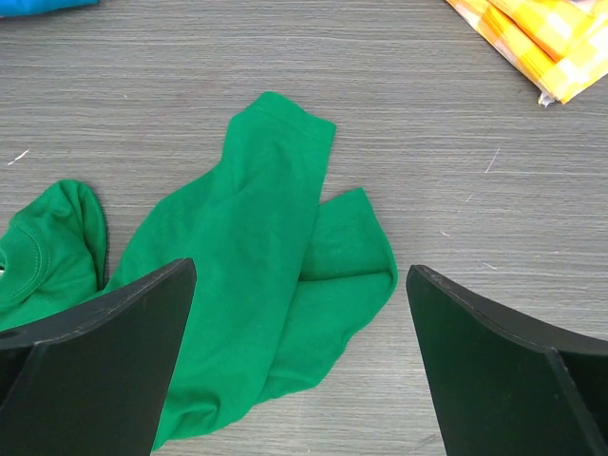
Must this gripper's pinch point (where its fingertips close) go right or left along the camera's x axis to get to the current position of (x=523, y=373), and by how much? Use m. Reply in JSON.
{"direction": "right", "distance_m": 0.045}

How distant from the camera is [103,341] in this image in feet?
0.275

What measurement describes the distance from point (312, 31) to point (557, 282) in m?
0.317

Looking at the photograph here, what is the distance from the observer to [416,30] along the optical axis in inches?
13.81

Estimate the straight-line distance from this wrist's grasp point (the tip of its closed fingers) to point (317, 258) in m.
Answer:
0.168

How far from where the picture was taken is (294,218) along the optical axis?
1.017 feet

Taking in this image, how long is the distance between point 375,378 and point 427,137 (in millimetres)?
216

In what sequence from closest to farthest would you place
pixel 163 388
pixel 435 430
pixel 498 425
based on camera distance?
pixel 498 425 → pixel 163 388 → pixel 435 430

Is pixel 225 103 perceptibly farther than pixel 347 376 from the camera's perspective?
Yes

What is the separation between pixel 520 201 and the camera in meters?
0.327

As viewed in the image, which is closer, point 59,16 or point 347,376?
point 347,376

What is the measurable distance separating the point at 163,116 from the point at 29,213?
0.447 feet

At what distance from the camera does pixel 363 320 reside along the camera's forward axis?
1.001 ft

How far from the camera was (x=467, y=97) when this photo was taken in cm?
34.1

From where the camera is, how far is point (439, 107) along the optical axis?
0.340 m

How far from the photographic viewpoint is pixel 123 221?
330mm

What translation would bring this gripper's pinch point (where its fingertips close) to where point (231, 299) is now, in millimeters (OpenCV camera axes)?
(-55, 38, 139)

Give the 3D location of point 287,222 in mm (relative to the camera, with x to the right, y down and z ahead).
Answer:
(-15, -4, 307)

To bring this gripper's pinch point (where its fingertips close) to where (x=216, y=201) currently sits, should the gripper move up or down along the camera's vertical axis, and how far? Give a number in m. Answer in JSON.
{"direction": "up", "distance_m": 0.039}

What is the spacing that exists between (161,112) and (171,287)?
26.7 centimetres

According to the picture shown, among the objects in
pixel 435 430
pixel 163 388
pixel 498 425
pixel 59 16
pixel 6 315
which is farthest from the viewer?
pixel 59 16

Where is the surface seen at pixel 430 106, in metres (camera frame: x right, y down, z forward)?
(0.115, -0.111, 0.340)

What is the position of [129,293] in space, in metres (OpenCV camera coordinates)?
(-0.050, 0.018, 0.104)

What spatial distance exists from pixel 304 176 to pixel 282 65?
0.114 metres

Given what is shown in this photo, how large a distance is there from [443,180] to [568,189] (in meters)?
0.112

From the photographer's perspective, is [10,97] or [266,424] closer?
[266,424]

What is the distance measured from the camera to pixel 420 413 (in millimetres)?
305
